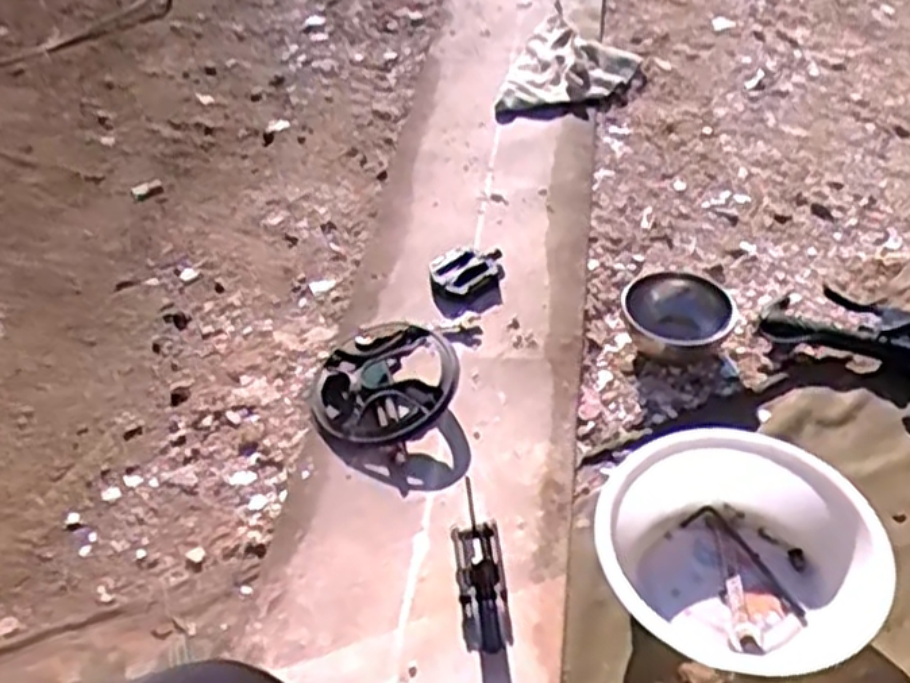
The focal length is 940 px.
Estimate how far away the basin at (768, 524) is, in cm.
87.7
